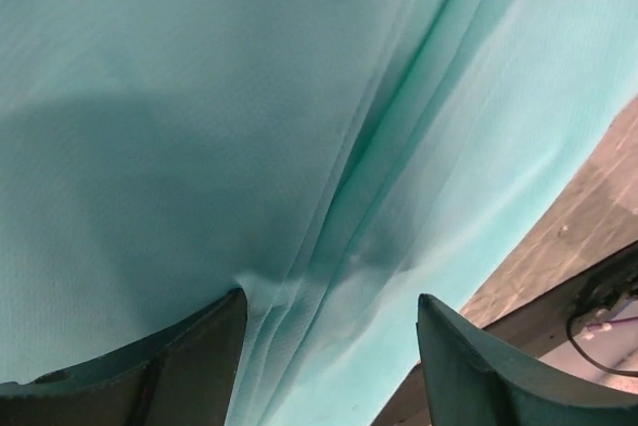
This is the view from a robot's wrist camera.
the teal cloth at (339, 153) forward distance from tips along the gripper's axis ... 0.027 m
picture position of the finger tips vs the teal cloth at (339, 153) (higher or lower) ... lower
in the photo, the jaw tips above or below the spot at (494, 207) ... below
